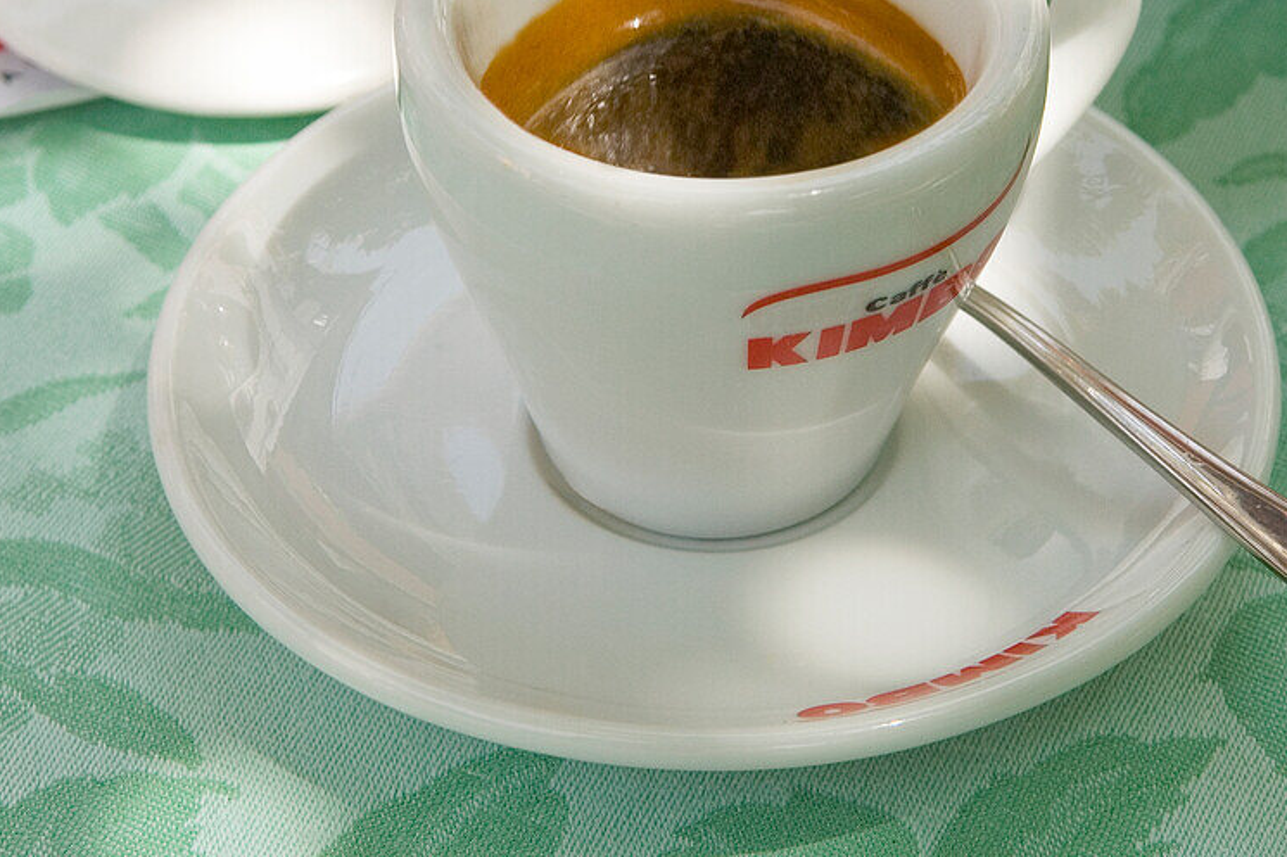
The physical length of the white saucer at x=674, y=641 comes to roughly 0.11 metres.
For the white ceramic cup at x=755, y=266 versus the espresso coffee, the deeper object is the espresso coffee.
